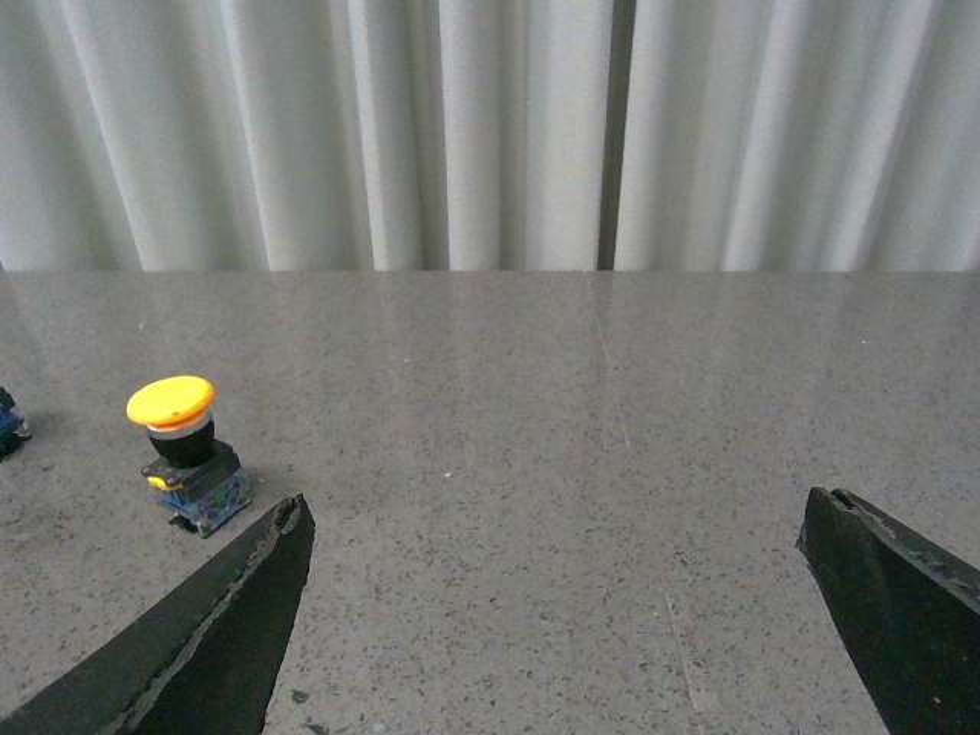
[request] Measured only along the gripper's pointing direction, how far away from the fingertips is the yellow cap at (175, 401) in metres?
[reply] 0.165 meters.
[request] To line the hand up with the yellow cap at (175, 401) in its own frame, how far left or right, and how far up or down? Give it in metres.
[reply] Left 0.157 meters, down 0.085 meters.
